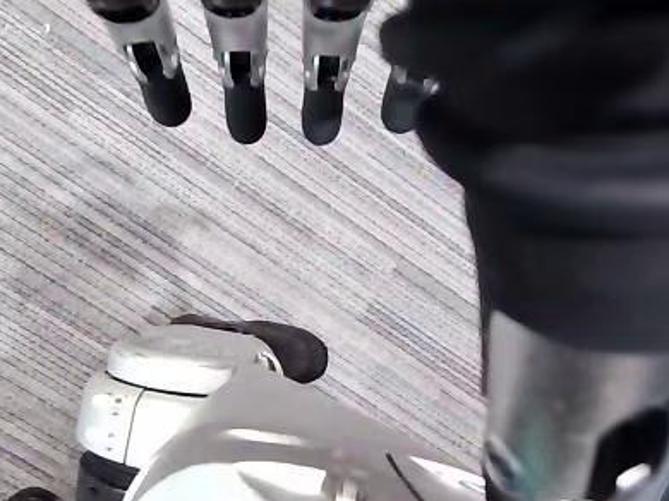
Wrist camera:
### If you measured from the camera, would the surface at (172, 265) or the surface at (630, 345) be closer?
surface at (630, 345)

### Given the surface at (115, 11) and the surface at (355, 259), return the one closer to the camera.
surface at (115, 11)

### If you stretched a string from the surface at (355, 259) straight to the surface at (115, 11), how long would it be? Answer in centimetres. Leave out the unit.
48.2

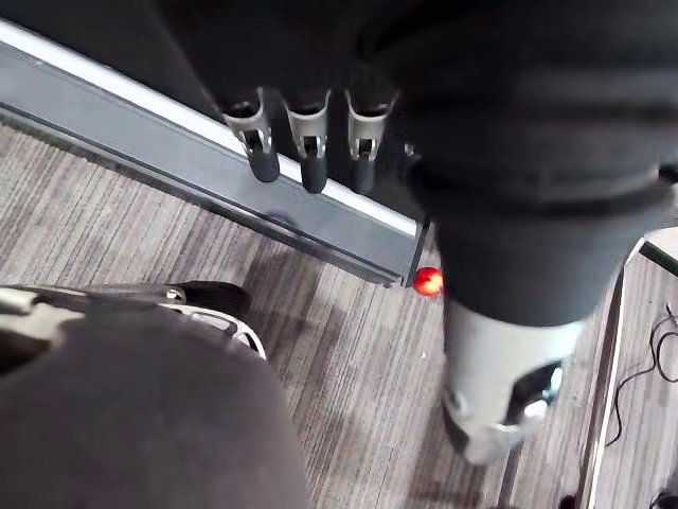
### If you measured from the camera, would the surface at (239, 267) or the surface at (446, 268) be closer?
surface at (446, 268)

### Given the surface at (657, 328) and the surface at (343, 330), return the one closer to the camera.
surface at (343, 330)

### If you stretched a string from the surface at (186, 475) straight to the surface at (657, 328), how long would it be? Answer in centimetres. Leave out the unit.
112.4

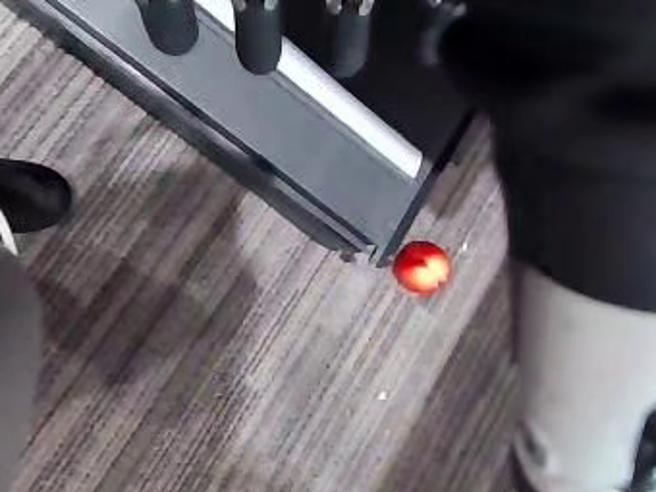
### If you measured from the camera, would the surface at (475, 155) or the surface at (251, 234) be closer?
surface at (251, 234)

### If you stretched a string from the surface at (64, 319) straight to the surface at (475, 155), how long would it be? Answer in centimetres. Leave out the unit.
47.3

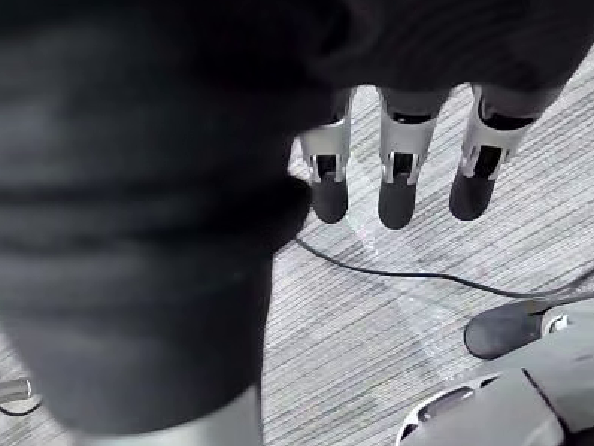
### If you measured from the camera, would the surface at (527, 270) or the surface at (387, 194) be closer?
surface at (387, 194)

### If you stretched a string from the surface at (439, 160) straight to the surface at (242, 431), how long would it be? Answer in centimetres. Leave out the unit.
57.9

